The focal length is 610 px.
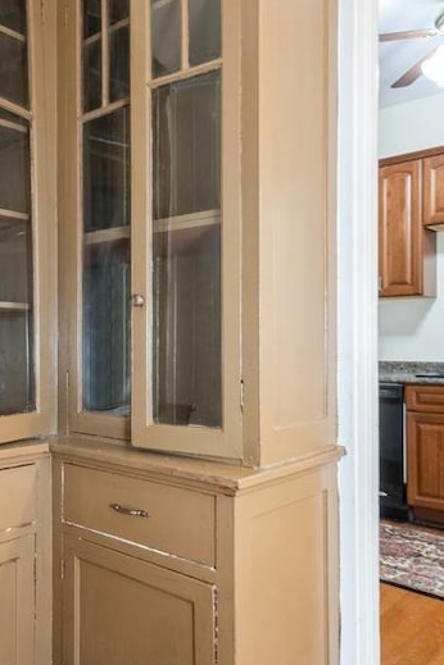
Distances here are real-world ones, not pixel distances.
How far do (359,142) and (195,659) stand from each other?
55.0 inches

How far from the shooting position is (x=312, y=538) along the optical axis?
5.39 feet

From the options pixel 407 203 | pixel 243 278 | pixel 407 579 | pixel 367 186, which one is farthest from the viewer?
pixel 407 203

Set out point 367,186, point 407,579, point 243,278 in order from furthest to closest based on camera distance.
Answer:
1. point 407,579
2. point 367,186
3. point 243,278

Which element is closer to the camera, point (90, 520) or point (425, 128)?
point (90, 520)

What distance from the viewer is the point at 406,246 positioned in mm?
4211

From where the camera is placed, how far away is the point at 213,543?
1.41 metres

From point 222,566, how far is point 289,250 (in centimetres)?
76

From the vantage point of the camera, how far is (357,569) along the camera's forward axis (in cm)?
175

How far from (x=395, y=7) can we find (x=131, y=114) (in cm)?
210

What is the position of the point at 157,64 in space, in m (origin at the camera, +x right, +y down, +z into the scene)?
(-0.17, -0.71, 1.62)

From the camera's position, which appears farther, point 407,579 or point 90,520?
point 407,579

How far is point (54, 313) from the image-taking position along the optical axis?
187 cm

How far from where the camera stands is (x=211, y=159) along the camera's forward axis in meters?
1.53

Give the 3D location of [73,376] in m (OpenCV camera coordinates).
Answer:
(-0.46, 0.13, 1.85)

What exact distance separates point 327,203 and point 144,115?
0.55 m

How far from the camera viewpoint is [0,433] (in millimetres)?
1697

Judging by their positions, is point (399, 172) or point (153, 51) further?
point (399, 172)

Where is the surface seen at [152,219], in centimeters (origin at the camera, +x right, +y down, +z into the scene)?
(-19, -30, 162)

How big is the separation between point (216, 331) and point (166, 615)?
71 cm

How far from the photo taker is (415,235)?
4183 mm

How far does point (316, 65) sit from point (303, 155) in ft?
0.87

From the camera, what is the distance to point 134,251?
164 centimetres
